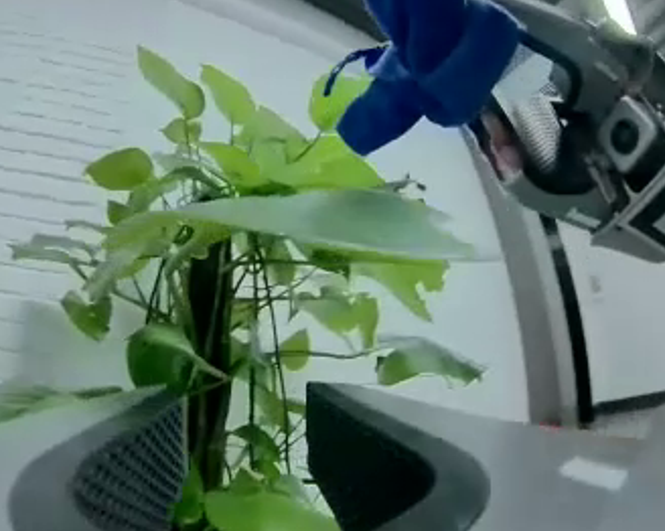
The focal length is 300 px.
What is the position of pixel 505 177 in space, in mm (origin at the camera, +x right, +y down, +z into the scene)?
(102, -48, 171)

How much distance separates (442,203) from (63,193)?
5.785 ft

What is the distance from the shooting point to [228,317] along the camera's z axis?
1.361 ft

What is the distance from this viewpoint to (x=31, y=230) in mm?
489

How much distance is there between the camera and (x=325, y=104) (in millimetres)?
432

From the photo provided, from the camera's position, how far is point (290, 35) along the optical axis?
1.342 metres

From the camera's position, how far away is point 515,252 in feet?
6.826

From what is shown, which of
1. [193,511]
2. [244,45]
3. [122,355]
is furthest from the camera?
[244,45]

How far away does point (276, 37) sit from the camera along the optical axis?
1.321 m

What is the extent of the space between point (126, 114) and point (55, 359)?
0.737 metres

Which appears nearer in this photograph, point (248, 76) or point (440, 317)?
point (248, 76)

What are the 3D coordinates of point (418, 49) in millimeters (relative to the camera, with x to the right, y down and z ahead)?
(49, -105, 135)

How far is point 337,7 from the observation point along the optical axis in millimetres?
1868

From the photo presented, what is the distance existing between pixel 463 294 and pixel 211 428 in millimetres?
1505

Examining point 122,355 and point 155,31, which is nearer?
point 122,355

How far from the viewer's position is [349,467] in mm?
96

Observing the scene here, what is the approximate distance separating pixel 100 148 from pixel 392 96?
0.856m

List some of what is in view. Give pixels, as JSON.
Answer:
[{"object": "stem", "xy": [199, 371]}]
